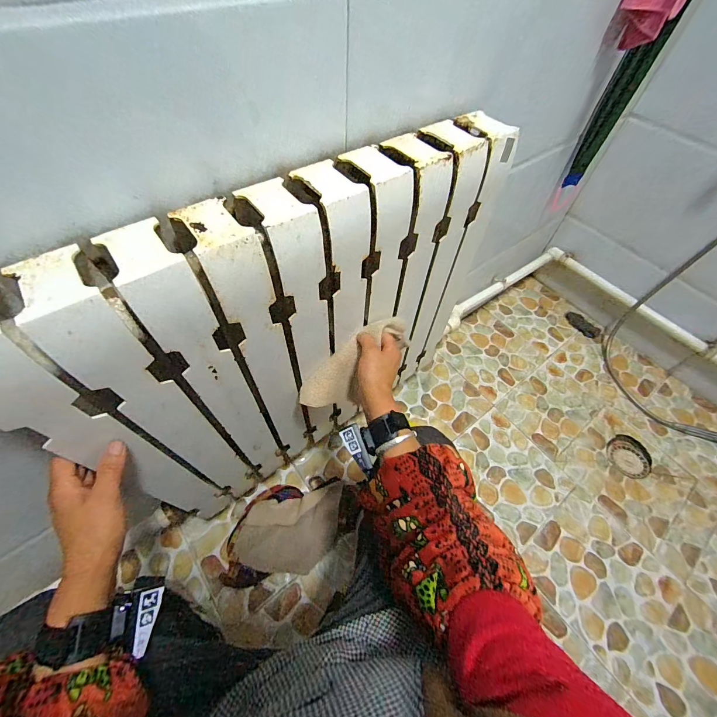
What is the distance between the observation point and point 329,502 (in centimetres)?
81.0

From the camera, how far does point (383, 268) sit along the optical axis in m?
0.477

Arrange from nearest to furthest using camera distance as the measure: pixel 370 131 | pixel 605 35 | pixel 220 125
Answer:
1. pixel 220 125
2. pixel 370 131
3. pixel 605 35

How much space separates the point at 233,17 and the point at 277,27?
41 mm

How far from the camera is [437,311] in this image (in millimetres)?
712

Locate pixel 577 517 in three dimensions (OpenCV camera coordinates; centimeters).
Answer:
(57.2, 41.5, 86.8)

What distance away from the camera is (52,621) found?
11.72 inches

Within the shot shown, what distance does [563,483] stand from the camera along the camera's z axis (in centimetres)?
90.6

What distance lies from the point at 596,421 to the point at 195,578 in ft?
3.811

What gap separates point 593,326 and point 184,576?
140.0cm

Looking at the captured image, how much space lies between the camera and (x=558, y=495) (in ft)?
2.922

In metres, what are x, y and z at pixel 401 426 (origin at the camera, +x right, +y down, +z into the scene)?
(0.059, 0.093, 0.453)

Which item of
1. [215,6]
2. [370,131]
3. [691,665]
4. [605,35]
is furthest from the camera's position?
[691,665]

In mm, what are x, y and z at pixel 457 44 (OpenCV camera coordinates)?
(129, -407, 431)

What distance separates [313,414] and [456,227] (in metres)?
0.447

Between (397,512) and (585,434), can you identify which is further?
(585,434)

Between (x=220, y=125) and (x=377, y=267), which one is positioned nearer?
(x=220, y=125)

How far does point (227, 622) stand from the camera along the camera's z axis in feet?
2.337

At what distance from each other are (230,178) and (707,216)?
1.177 meters

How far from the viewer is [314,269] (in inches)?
15.39

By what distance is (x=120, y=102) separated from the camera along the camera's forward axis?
26.6cm

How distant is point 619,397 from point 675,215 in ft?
1.797

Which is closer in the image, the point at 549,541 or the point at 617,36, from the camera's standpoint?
the point at 617,36
